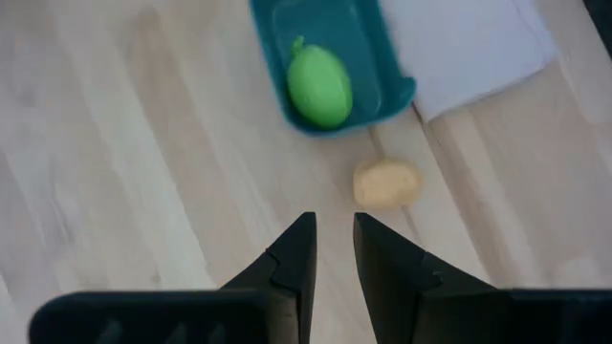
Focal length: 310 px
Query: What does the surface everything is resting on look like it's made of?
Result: Light-coloured wood
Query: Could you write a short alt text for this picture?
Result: A robot gripper points down at a pale tabletop holding a teal container with a green item inside, a tan lump and a white cloth-like item.
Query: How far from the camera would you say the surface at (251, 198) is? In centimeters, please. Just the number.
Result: 29.5
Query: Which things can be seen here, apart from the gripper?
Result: Teal container, green rounded object, tan lump, white cloth-like item, wood-look surface
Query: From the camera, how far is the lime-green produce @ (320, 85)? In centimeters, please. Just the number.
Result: 24.8
